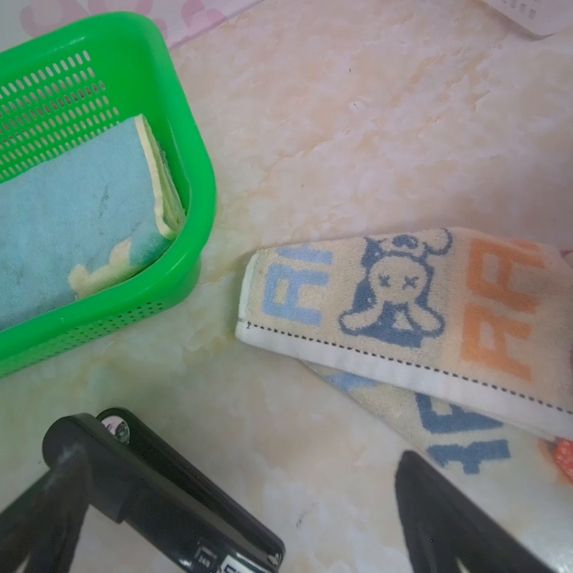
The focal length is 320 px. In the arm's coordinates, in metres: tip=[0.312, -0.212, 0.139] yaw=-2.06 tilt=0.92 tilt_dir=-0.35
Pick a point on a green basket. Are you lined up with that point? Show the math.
Green basket: at (190, 148)
Spot straight below the gripper: (273, 458)
Gap right in the image: about -0.034 m
Gap up in the image: about 0.161 m
Image right, in the arm's axes = (cos(yaw), sin(yaw)) = (cos(-2.06), sin(-2.06)) = (-0.470, -0.883)
Image up, in the arm's axes = (-sin(yaw), cos(yaw)) = (0.883, -0.470)
Move = gap right * image right + gap up * image up = -0.034 * (-0.470, -0.883) + 0.161 * (0.883, -0.470) = (0.158, -0.046) m
New position = tip + move = (0.312, -0.212) + (0.158, -0.046) = (0.470, -0.258) m
Distance to move = sqrt(0.158^2 + (-0.046)^2) = 0.165 m
Lined up (within 0.02 m)? 0.165 >= 0.02, so no
